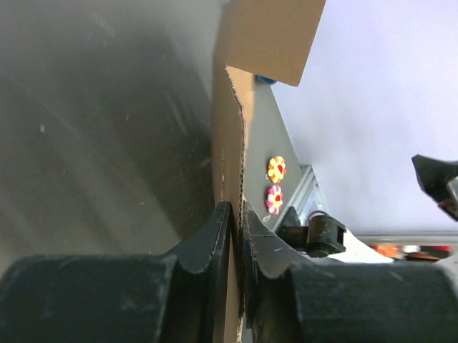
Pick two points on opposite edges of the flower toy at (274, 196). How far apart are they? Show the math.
Actual size ≈ 7.1 cm
Opposite edges: (274, 185), (274, 214)
Size in pixels = 214 - 185 = 29 px
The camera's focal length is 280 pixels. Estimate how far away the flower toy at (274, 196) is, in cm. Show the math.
Distance = focal length · actual size / size in pixels = 280 · 7.1 / 29 = 68.6 cm
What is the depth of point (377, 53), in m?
0.666
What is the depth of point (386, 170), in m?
0.802
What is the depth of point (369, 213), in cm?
89.5
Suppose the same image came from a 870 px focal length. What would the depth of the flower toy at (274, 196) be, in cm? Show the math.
Distance = focal length · actual size / size in pixels = 870 · 7.1 / 29 = 213.0 cm
